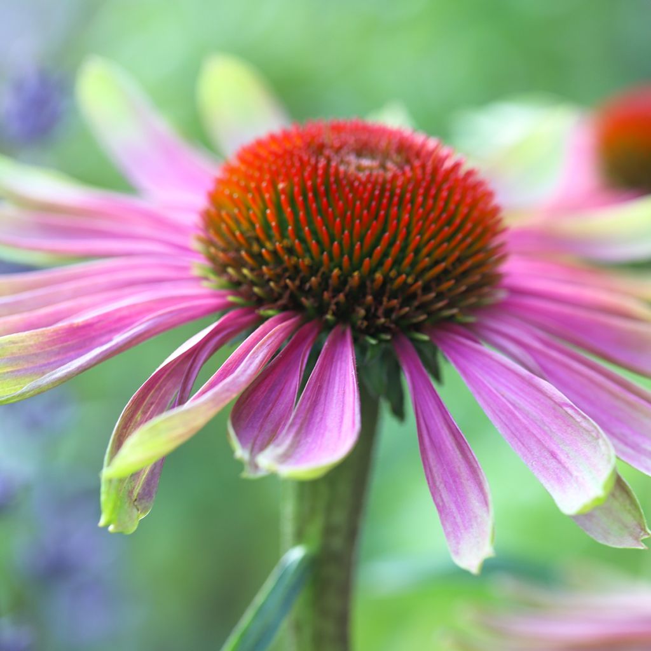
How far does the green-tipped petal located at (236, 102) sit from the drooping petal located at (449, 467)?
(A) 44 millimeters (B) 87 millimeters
B
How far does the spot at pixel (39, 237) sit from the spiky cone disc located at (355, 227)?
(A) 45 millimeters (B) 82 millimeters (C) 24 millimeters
A
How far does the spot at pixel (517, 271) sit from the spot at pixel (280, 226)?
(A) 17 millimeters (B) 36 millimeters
B
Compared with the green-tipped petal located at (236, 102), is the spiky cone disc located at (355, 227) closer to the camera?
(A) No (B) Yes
B
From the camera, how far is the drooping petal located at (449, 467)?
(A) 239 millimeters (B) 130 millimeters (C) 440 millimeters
B
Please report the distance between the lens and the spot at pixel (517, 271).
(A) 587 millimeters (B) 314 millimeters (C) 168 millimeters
C
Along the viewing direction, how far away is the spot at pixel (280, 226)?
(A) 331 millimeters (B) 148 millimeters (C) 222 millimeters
B
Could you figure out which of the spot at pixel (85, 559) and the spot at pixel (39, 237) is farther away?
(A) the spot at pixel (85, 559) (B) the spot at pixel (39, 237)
A
